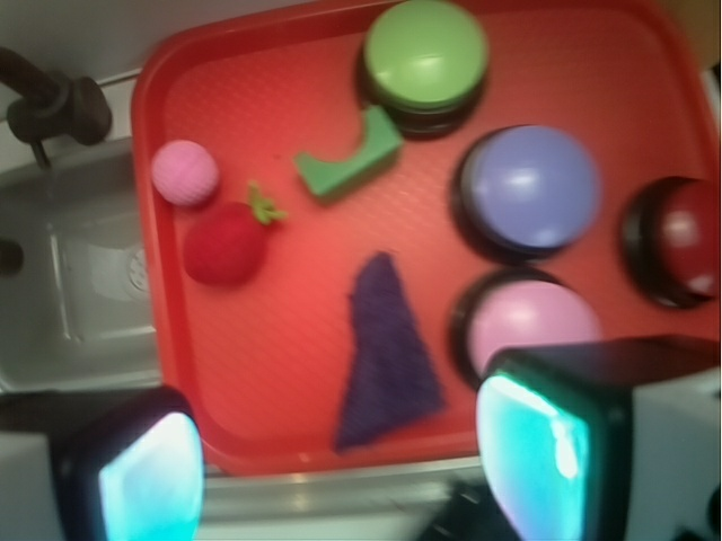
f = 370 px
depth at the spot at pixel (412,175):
24.3 centimeters
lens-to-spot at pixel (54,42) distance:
23.0 centimeters
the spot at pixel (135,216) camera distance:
26.6 centimeters
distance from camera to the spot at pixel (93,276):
26.6 centimeters
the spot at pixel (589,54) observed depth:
24.1 centimeters
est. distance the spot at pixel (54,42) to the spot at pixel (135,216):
13.3 centimeters
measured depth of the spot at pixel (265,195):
24.8 centimeters
